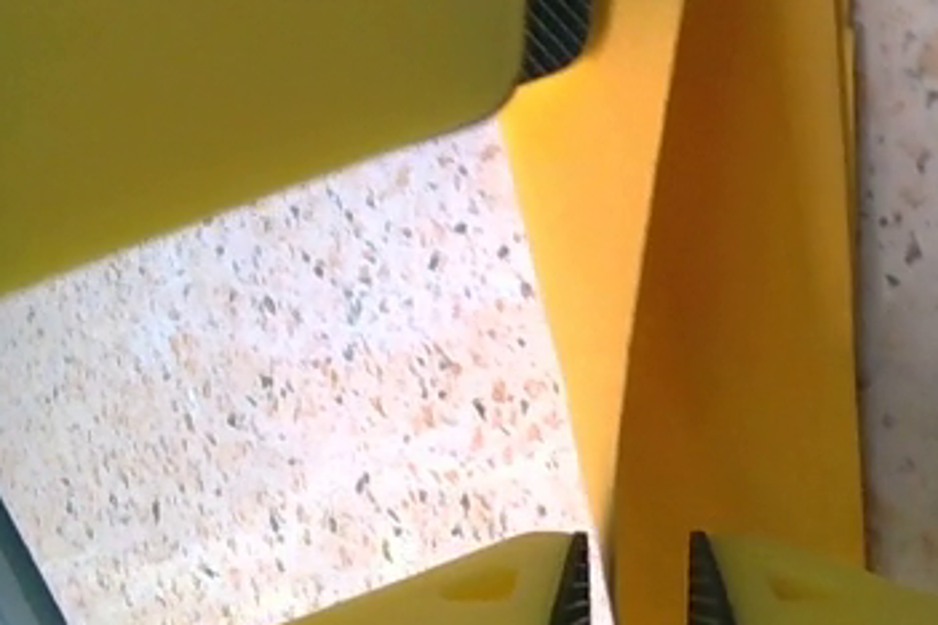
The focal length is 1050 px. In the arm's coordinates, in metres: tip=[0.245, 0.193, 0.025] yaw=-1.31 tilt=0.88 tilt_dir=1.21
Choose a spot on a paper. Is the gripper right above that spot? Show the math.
Paper: pixel (754, 292)
Going straight down, the gripper lands at: (760, 537)
Gap right in the picture ~ 0.000 m
Gap up in the picture ~ 0.025 m
Picture right, in the arm's axes = (cos(yaw), sin(yaw)) = (cos(-1.31), sin(-1.31)) = (0.258, -0.966)
Picture up, in the arm's axes = (-sin(yaw), cos(yaw)) = (0.966, 0.258)
Move = gap right * picture right + gap up * picture up = 0.000 * (0.258, -0.966) + 0.025 * (0.966, 0.258) = (0.024, 0.006) m
Goal = tip + move = (0.245, 0.193) + (0.024, 0.006) = (0.269, 0.199) m
Length of the move = sqrt(0.024**2 + 0.006**2) = 0.025 m
Lined up (within 0.02 m)? 0.025 >= 0.02, so no
